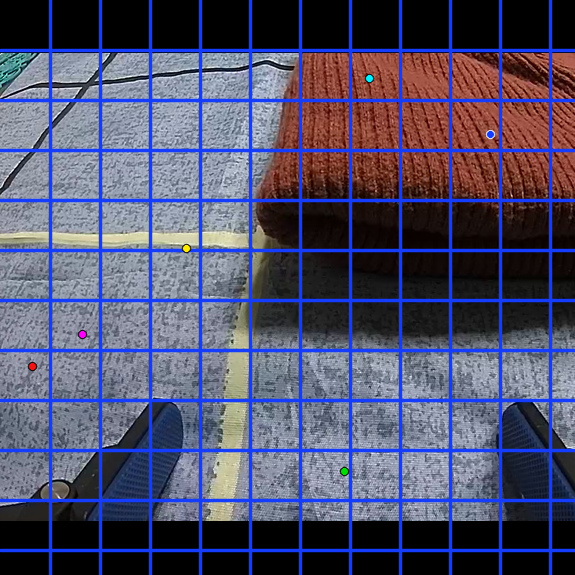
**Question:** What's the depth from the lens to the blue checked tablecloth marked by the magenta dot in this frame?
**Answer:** About 134 mm.

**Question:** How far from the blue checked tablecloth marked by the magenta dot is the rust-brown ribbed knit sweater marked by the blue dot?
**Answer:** About 149 mm.

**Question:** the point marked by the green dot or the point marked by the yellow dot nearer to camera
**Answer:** The point marked by the green dot.

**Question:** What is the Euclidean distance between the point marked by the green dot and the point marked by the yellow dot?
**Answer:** About 95 mm.

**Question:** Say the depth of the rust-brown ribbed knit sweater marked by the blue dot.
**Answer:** About 115 mm.

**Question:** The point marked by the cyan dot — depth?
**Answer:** About 129 mm.

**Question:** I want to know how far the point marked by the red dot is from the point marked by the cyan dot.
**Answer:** About 153 mm.

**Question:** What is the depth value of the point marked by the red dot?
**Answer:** About 128 mm.

